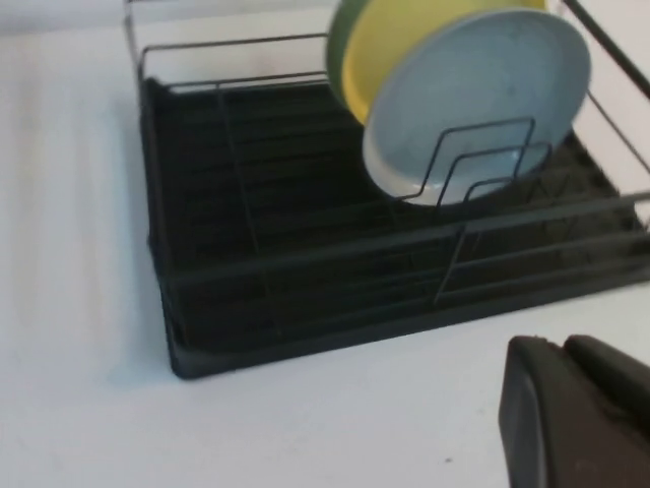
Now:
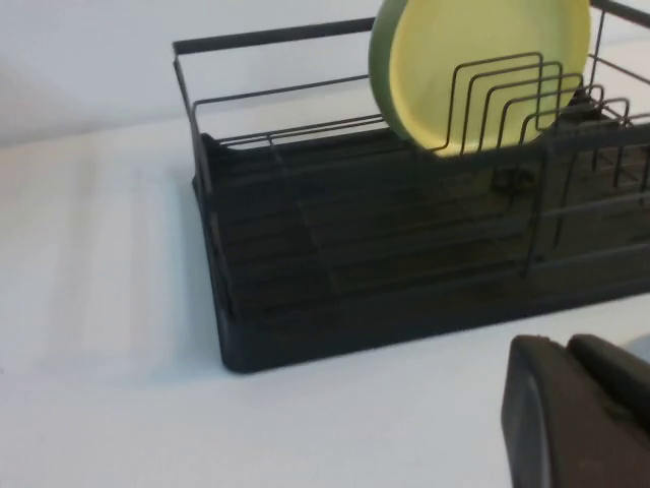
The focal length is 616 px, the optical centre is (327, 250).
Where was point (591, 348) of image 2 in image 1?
on the gripper
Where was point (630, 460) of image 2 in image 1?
on the gripper
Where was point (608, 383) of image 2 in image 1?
on the gripper
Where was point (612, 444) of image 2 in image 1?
on the gripper
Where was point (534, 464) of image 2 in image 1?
on the gripper
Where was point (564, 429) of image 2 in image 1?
on the gripper
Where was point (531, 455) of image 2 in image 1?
on the gripper
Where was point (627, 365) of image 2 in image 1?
on the gripper
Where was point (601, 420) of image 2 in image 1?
on the gripper
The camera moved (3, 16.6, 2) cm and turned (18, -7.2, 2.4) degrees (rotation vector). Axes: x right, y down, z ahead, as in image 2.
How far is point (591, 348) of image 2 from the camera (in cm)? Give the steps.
Same point in image 1: it moves with the camera, so can't triangulate
Depth ~ 10.9 cm
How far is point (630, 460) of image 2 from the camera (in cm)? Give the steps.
Same point in image 1: it moves with the camera, so can't triangulate
Depth ~ 7.8 cm
